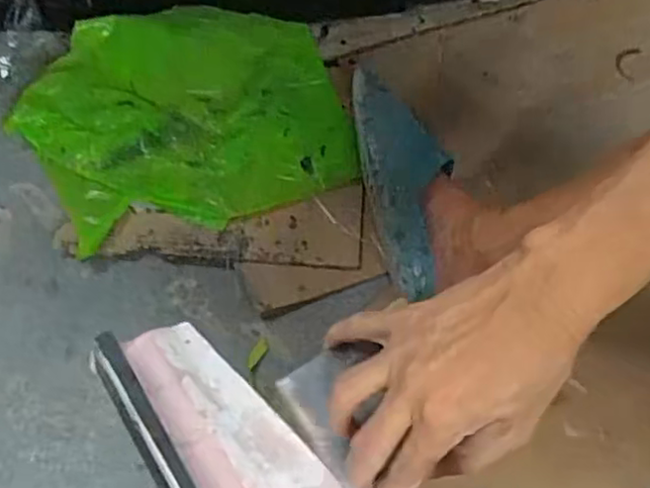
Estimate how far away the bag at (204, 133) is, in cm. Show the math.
Edges: (5, 126), (321, 55)
Real size ≈ 38.1 cm
Size in pixels = √((321 - 5)² + (126 - 55)²) = 324 px
Focal length ≈ 660 px
Depth = focal length × real size / size in pixels = 660 × 38.1 / 324 = 77.6 cm
